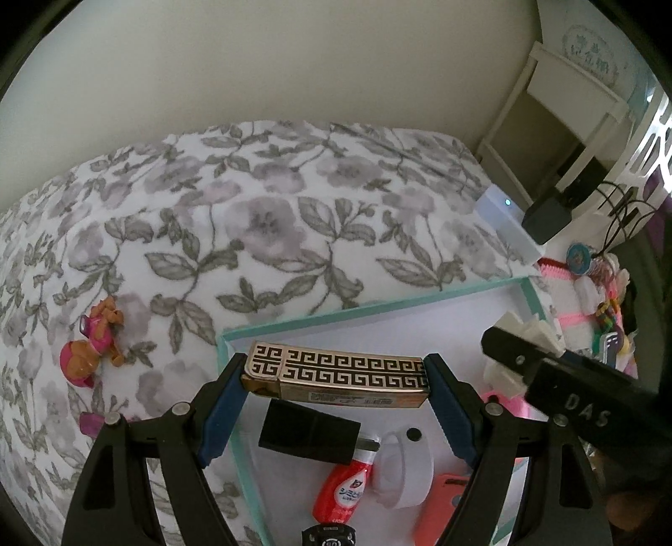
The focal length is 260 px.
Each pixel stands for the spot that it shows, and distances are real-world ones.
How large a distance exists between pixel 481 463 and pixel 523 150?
0.577m

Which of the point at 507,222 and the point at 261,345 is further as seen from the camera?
the point at 507,222

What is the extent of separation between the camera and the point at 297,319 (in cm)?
16.1

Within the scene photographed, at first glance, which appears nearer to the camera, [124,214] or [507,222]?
[124,214]

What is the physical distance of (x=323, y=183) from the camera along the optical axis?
261 millimetres

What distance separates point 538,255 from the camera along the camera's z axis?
25.7 cm

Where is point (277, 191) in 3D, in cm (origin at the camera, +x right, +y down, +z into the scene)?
(-5.8, -9.9, 24.6)

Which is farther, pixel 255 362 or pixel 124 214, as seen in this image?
pixel 124 214

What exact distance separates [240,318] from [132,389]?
0.111 m

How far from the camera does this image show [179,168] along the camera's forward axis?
0.800 feet

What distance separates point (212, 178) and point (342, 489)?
12.00 inches

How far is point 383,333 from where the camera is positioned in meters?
0.195

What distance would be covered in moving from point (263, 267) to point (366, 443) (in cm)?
15.4

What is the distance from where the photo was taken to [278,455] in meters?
0.146

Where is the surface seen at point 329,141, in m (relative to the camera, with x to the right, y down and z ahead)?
(-0.008, -0.192, 0.298)

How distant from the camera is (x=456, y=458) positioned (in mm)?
158

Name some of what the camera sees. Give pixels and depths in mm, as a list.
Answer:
- box (336, 370): 103 mm

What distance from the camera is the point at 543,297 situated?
0.254 m
